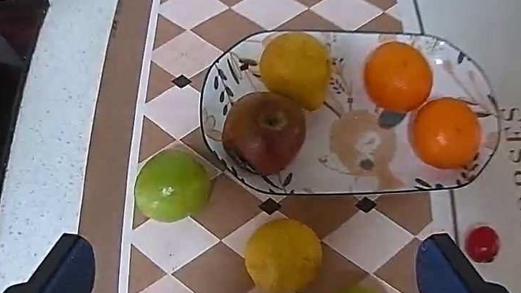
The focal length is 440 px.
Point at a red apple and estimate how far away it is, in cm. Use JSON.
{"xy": [265, 133], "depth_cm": 32.7}
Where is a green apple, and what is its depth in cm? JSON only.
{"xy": [173, 184], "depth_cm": 32.9}
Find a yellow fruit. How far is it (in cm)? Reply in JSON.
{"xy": [295, 68], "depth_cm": 35.4}
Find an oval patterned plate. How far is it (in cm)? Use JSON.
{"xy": [383, 161], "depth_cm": 37.5}
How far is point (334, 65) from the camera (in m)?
0.414
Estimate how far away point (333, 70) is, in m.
0.413
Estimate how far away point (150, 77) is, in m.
0.421
